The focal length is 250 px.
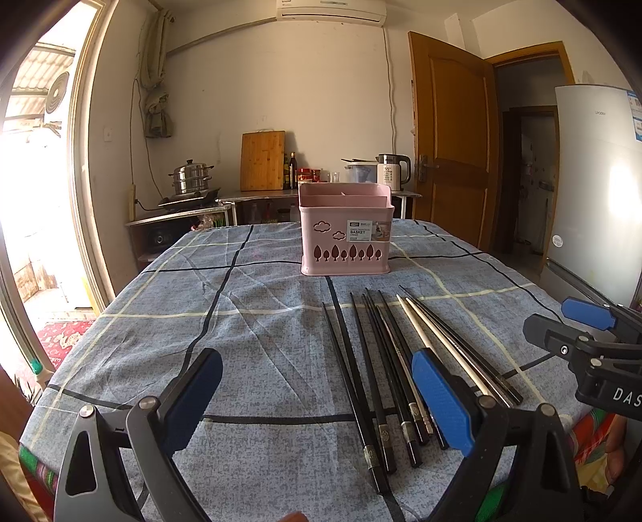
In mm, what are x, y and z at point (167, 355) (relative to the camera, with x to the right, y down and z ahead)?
(-160, 79, 218)

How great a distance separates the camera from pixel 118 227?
3.638 feet

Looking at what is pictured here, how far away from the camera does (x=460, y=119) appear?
123.1 cm

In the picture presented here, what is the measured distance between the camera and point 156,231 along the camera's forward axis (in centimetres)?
137.4

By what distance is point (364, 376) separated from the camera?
206mm

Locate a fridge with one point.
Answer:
[597, 188]

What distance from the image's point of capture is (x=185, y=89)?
125.1cm

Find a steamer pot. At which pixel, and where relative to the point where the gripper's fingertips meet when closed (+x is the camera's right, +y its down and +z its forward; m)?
[192,180], offset (-0.786, -0.661, 1.175)

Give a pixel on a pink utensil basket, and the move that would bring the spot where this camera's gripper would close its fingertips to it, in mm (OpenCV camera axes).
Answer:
(344,232), offset (41, -110, 243)

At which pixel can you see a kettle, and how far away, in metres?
(393, 170), 1.290 metres

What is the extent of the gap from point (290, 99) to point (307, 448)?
6.350 feet

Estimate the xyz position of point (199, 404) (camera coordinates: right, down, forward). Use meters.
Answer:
(-0.045, 0.047, 0.078)

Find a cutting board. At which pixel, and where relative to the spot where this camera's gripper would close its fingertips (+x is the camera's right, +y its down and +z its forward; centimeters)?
(262,160), offset (-39.0, -87.9, 142.4)

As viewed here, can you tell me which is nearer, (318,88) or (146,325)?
(146,325)

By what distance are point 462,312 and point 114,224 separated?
5.430ft

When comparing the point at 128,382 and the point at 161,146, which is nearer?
the point at 128,382

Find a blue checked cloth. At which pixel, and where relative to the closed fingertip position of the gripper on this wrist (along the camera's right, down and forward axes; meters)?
(249, 321), offset (-0.081, 0.013, 0.151)

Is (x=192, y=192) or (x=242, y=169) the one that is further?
(x=242, y=169)

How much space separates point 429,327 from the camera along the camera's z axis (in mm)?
264

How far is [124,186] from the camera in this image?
43.30 inches

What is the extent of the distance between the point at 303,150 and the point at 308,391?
1.76m

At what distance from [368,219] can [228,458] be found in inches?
13.68

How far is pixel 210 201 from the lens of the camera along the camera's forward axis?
1.37m
